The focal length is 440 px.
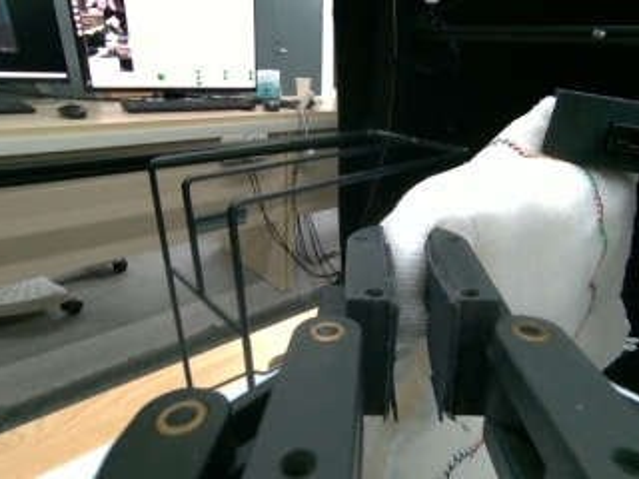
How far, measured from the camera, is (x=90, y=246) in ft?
4.488

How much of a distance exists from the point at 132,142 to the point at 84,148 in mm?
122

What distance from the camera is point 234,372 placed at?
518 mm

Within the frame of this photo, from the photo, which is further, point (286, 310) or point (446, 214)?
point (286, 310)

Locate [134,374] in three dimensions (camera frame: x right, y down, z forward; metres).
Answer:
(-0.568, 0.419, 1.400)

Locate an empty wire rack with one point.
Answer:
(234, 210)

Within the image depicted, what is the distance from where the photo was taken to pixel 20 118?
1260mm

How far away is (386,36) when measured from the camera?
1.322 metres

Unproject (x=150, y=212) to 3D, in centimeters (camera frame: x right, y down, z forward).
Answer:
(-53.3, -8.6, 143.7)

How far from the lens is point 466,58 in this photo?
1306 millimetres

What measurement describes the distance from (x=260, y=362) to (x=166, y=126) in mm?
1016

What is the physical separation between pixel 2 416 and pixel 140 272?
82.2cm

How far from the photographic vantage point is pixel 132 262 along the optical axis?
82.53 inches

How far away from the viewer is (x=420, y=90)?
1.435 meters

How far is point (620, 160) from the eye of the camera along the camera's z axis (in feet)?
0.470

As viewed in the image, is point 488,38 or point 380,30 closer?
point 488,38

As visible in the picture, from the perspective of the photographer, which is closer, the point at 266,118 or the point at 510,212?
the point at 510,212

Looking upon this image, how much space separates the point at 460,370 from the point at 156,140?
139.6 centimetres
